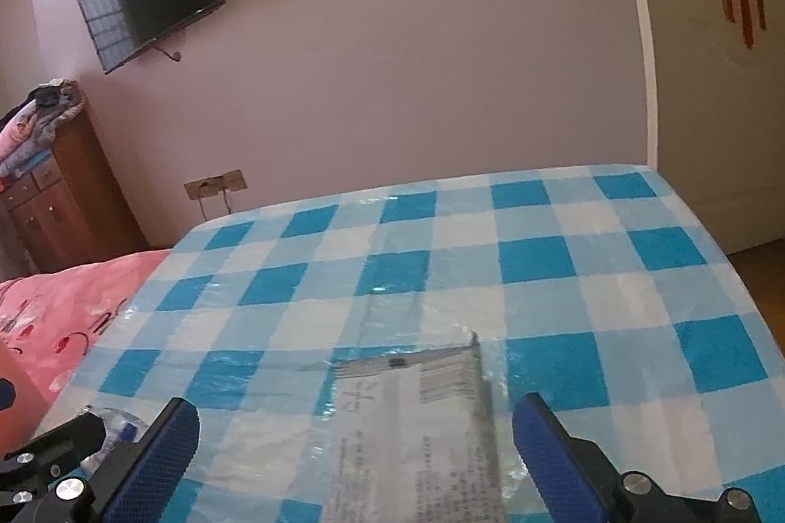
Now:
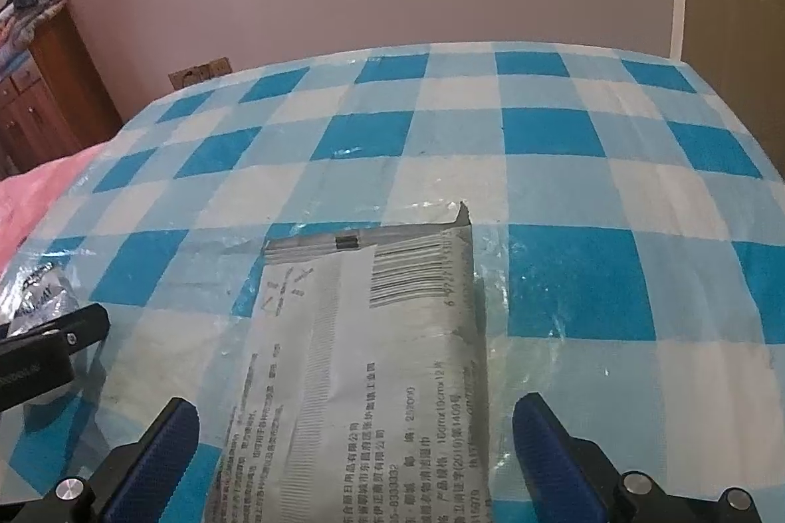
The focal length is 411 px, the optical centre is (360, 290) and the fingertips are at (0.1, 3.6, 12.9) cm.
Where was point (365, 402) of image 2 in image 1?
[424, 459]
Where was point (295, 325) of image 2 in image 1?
[372, 418]
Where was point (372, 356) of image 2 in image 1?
[426, 432]
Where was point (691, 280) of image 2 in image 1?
[639, 360]
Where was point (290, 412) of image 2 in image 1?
[376, 471]
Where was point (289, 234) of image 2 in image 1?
[350, 356]
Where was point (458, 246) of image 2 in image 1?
[473, 361]
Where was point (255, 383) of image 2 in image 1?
[347, 456]
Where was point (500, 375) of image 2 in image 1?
[504, 437]
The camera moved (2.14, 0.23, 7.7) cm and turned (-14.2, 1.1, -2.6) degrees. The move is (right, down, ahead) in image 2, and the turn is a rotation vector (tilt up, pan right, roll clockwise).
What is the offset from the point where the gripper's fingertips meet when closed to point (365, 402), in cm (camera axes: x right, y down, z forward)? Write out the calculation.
Same point in image 1: (424, 459)
Lens distortion: too large to triangulate
Depth: about 10.6 cm
Right of the camera = (x - centre x) * depth / focal length = (365 - 360) * 10.6 / 411 = 0.1 cm
Down from the camera = (y - centre y) * depth / focal length = (402 - 290) * 10.6 / 411 = 2.9 cm
From the fingertips = (right, down, depth) - fingertips = (0.1, 2.9, 10.6) - (0.1, 3.6, 12.9) = (0.0, -0.7, -2.3) cm
Between the fingers? maybe
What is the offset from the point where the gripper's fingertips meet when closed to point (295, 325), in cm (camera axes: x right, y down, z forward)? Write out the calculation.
Same point in image 1: (372, 418)
Lens distortion: small
Corrected for the turn = (372, 418) rotated by (14.2, -1.1, 2.6) degrees = (360, 312)
Shift in x = 360 - 295 = 65 px
Pixels from centre = 360 - 360 = 0 px
Depth = (focal length * move right - pixels from centre * move ahead) / shift = (411 * 2.14 - 0 * 7.7) / 65 = (879.54 - 0) / 65 = 879.54 / 65 = 13.5 cm
Right of the camera = (x - centre x) * depth / focal length = (295 - 360) * 13.5 / 411 = -2.1 cm
Down from the camera = (y - centre y) * depth / focal length = (325 - 290) * 13.5 / 411 = 1.1 cm
From the fingertips = (right, down, depth) - fingertips = (-2.1, 1.1, 13.5) - (0.1, 3.6, 12.9) = (-2.2, -2.5, 0.6) cm
Between the fingers? no
